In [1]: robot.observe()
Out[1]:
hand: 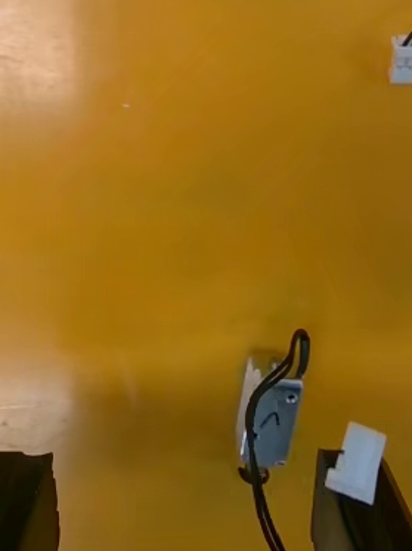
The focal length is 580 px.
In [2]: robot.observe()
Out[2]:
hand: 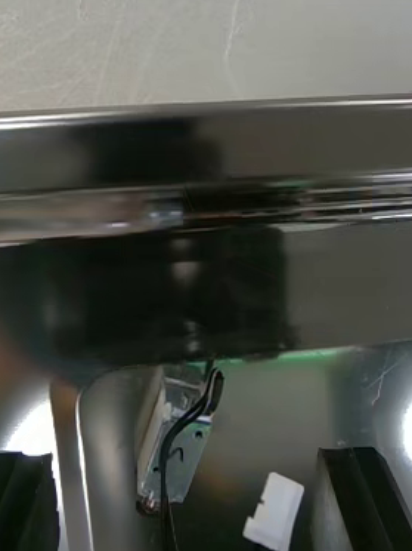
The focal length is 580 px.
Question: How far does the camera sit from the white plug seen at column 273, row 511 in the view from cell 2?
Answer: 15.0 cm

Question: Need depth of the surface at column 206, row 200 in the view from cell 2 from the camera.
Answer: 11.0 cm

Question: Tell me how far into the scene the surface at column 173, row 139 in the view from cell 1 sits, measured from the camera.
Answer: 11.3 cm

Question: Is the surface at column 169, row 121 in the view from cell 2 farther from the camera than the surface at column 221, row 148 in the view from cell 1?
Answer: nope

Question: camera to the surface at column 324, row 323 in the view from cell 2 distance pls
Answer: 13.3 cm

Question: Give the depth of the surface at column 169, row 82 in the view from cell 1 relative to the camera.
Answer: 10.9 cm

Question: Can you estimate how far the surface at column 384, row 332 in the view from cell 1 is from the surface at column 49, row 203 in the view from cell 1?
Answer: 7.7 cm

